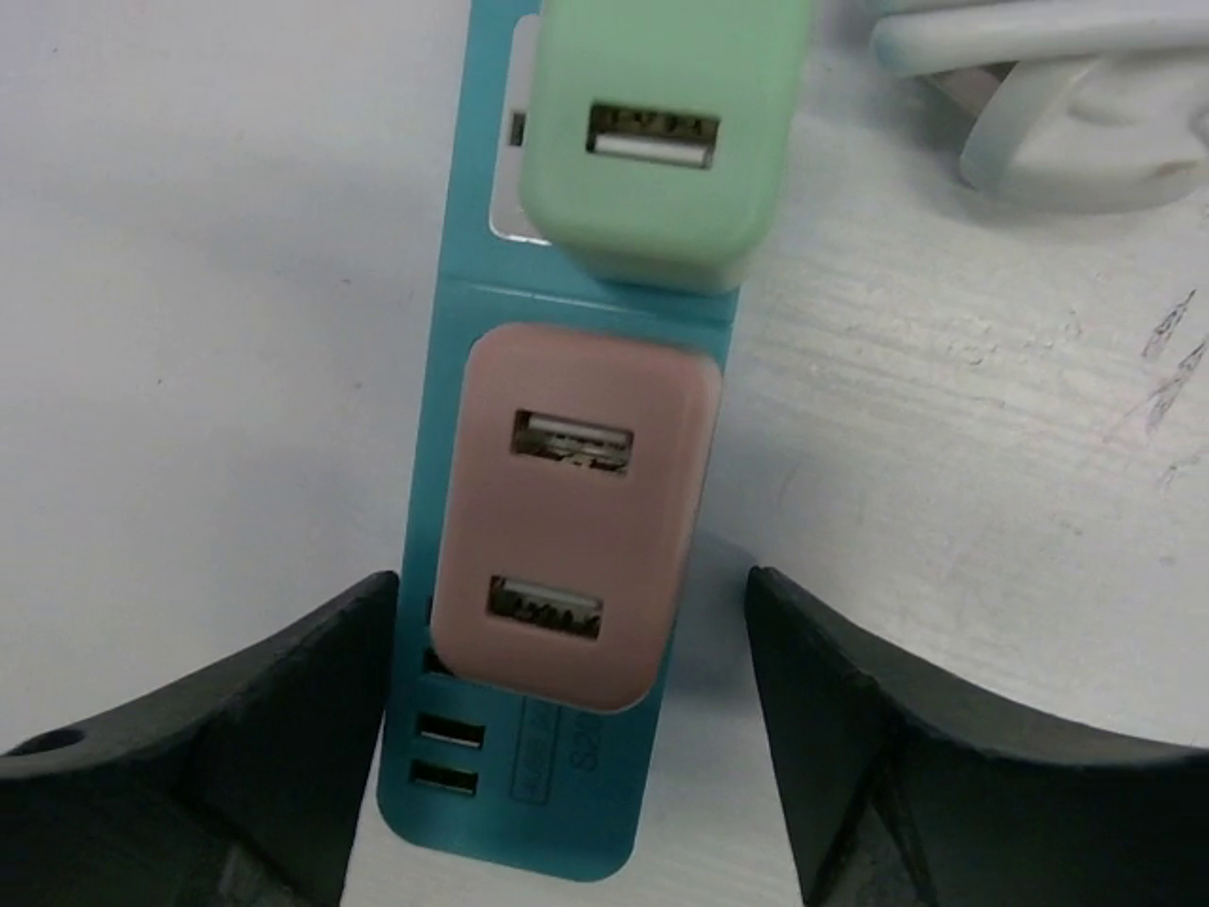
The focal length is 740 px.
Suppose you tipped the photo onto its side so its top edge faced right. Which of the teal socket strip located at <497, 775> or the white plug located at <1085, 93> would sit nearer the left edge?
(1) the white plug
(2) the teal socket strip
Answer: 2
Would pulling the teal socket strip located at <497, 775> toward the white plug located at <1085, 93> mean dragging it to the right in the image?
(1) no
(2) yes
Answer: 2
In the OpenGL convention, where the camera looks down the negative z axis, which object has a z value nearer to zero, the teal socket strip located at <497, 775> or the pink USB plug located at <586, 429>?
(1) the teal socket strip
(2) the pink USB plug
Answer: 2
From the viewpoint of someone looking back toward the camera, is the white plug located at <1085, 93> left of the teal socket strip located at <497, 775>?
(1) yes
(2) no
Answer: 1
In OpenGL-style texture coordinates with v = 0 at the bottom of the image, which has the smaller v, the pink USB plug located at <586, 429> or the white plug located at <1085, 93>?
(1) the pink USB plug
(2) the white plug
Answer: 1
